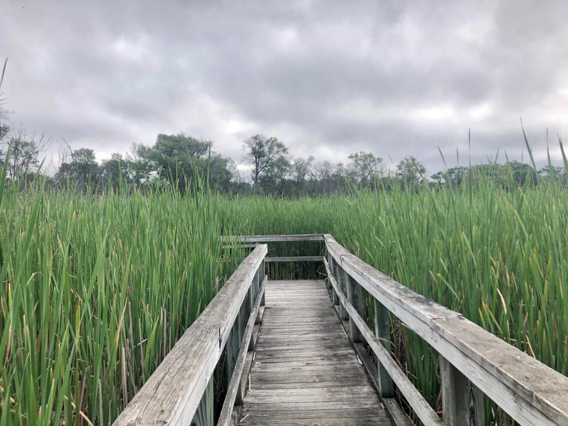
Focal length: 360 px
Distance of the vertical support post at <386, 344> from the lens? 2.80 m
From this vantage point, how far off is the weathered wood plank at <312, 394>? 3.05 m
Tell me the distance from the camera to the spot at pixel <190, 252>. 2.69 m
Along the viewing direction, how far away is the spot at pixel <515, 291>? 2.15 m
distance the weathered wood plank at <312, 394> and the vertical support post at <386, 344> 0.79 m
I'd like to know the distance between the spot at pixel <190, 252> and the spot at pixel <515, 291>. 2.14 m
